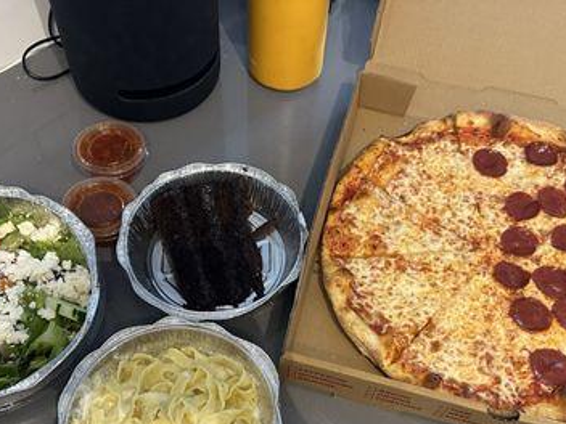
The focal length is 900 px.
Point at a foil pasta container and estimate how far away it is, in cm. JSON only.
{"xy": [158, 342], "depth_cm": 80.1}
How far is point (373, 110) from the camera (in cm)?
100.0
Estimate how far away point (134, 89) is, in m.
0.915
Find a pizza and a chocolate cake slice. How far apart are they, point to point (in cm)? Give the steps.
Pizza: at (505, 267), depth: about 90.9 cm
Chocolate cake slice: at (209, 241), depth: about 84.9 cm
Offset across the image: about 29.5 cm
Depth offset = 90.9 - 84.9 = 6.0 cm
Distance = sqrt(offset across the image^2 + depth offset^2) = sqrt(29.5^2 + 6.0^2) = 30.1 cm
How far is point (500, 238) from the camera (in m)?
0.926
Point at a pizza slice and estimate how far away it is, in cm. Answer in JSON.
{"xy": [388, 299], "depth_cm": 88.1}
